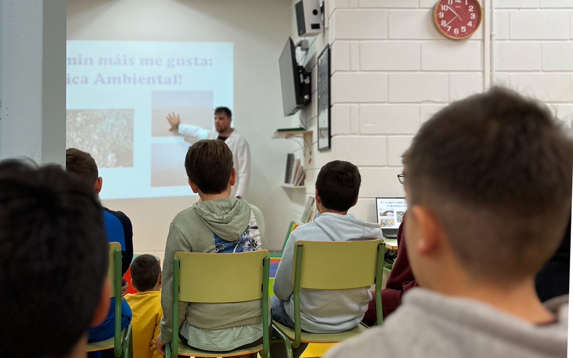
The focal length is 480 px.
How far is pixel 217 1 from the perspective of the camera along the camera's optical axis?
526 cm

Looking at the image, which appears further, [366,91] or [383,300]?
[366,91]

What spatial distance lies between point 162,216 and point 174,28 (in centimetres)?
203

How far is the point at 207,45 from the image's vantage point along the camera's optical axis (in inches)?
207

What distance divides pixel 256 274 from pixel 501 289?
1.19 meters

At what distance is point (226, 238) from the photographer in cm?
182

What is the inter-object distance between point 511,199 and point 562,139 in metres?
0.09

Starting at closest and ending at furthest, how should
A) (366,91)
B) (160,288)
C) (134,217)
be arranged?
(160,288), (366,91), (134,217)

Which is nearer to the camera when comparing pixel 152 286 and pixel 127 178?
pixel 152 286

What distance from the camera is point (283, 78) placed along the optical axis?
14.9ft

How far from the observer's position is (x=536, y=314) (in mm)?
569

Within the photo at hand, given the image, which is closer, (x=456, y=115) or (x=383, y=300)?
(x=456, y=115)

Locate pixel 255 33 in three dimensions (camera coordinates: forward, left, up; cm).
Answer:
(530, 34, 160)

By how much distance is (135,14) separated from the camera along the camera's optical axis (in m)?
5.18

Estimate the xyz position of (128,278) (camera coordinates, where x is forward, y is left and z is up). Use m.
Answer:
(3.14, 1.03, -0.65)

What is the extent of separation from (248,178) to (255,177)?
45 cm

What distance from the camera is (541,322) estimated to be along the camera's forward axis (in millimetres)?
556

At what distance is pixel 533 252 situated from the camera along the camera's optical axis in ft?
1.90

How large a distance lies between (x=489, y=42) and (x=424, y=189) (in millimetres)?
3080

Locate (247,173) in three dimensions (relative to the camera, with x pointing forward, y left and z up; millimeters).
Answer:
(4863, 396, 53)

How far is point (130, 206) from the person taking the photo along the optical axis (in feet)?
16.9

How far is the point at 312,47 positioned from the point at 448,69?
1290 millimetres

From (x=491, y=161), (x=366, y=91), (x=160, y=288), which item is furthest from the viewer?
(x=366, y=91)
